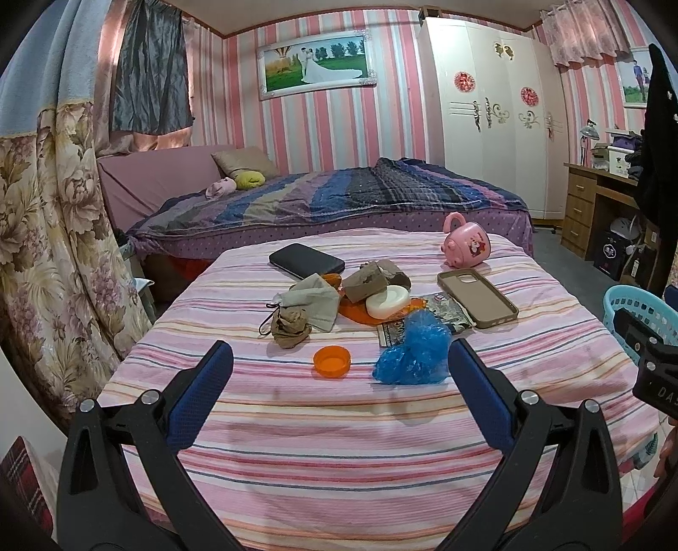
What distance separates the crumpled blue plastic bag located at (412, 350) from the striped bed cover located at (339, 445) (mm)?

~107 millimetres.

What distance separates the torn cardboard tube located at (372, 281) from the brown crumpled wad located at (290, 326) (mm)?

~119 millimetres.

What distance separates the black phone located at (308, 261) from the white oval lid located at (388, 301) (mm)?

~212 millimetres.

What distance separates the point at (305, 332) from the point at (519, 257) (mm)?

~445 millimetres.

What distance separates the tan phone case located at (477, 297) from the orange wrapper located at (359, 313) (mm)?

~181 millimetres.

What distance separates the grey cloth pouch located at (315, 299) from the pink mug located at (466, 245) (mm)?

~275 millimetres.

Tell me how far into the scene the brown crumpled wad located at (290, 326) sits, measured from the camera. Use mm.

~302 millimetres.

